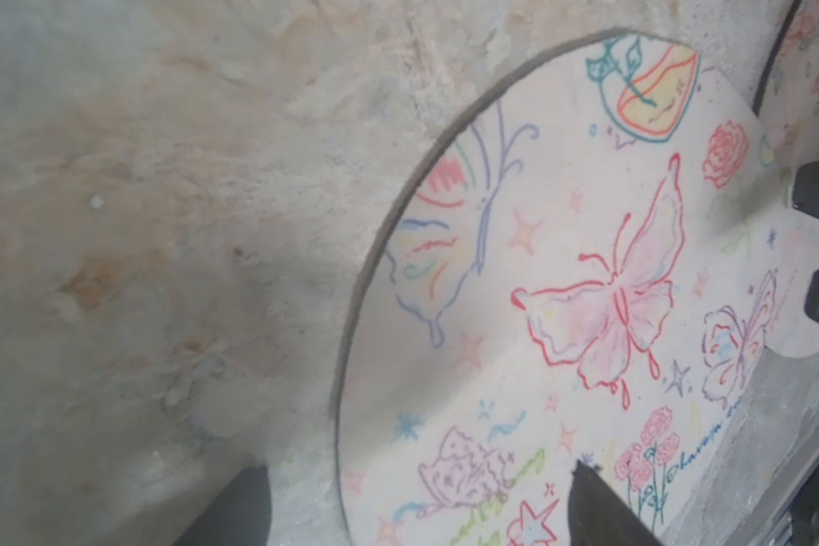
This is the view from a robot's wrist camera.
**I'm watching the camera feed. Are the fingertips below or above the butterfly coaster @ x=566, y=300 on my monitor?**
below

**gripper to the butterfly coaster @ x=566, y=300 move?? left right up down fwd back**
0.037 meters right, then 0.012 meters up, then 0.037 meters forward

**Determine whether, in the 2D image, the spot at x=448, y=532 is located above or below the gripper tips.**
below

